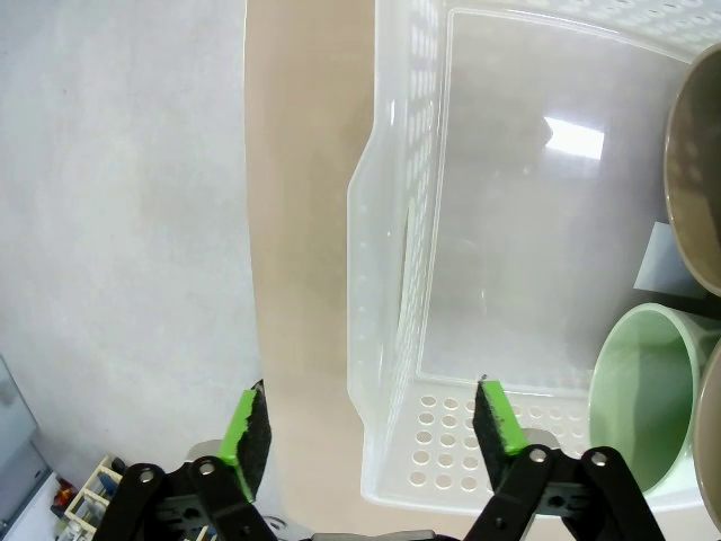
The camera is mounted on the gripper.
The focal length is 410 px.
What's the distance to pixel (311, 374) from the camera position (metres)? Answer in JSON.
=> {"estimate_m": 0.237}
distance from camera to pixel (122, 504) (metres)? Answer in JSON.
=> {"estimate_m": 0.076}
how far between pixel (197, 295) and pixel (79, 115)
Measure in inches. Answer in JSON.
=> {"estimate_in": 31.9}
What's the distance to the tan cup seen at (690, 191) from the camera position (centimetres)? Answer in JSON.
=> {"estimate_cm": 12.7}
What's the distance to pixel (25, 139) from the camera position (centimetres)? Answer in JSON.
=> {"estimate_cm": 123.1}
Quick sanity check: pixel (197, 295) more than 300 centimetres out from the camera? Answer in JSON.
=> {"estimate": false}
